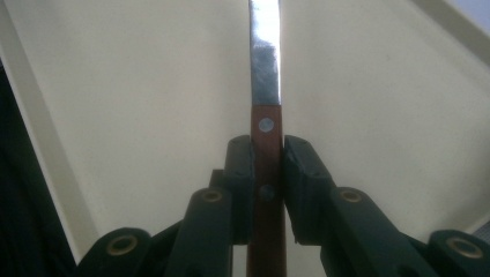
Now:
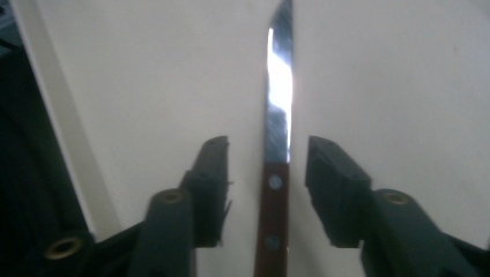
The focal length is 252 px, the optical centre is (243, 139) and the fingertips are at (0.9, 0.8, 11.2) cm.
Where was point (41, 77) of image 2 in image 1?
[18, 95]
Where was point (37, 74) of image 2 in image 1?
[15, 91]
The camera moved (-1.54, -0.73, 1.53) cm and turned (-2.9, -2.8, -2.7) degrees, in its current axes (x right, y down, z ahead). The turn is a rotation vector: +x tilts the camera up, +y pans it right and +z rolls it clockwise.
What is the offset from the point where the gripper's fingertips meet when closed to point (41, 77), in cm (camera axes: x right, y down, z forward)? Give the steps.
In image 1: (18, 95)
Lens distortion: small
Corrected for the turn = (18, 95) rotated by (2.9, 2.8, 2.7) degrees = (39, 74)
Parallax in y = 74 − 77 = -3 px, too small to triangulate
Depth by eye ≈ 14.8 cm
Right of the camera ≈ -12.1 cm
Down from the camera ≈ -3.7 cm
From the fingertips = (right, down, depth) − fingertips = (-12.1, -3.7, 14.8) − (0.9, 0.8, 11.2) = (-13.0, -4.5, 3.6) cm
Between the fingers? no
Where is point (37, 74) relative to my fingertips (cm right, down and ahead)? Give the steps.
In image 1: (15, 91)
Lens distortion: small
Corrected for the turn = (15, 91) rotated by (2.9, 2.8, 2.7) degrees = (37, 70)
Parallax in y = 70 − 74 = -4 px, too small to triangulate
Depth by eye ≈ 14.9 cm
Right of the camera ≈ -12.4 cm
Down from the camera ≈ -3.9 cm
From the fingertips = (right, down, depth) − fingertips = (-12.4, -3.9, 14.9) − (0.9, 0.8, 11.2) = (-13.3, -4.7, 3.7) cm
Between the fingers? no
